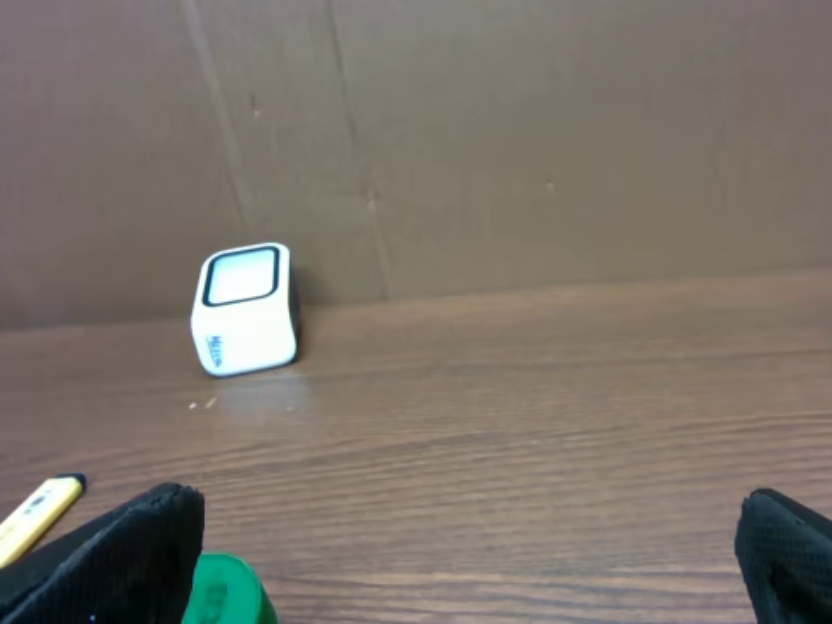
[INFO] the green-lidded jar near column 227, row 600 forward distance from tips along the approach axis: 7.0 cm
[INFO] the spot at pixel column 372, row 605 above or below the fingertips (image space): below
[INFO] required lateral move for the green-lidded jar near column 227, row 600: left
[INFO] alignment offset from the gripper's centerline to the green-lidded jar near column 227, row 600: 9.0 cm left, 11.2 cm down
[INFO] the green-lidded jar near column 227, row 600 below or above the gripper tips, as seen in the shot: below
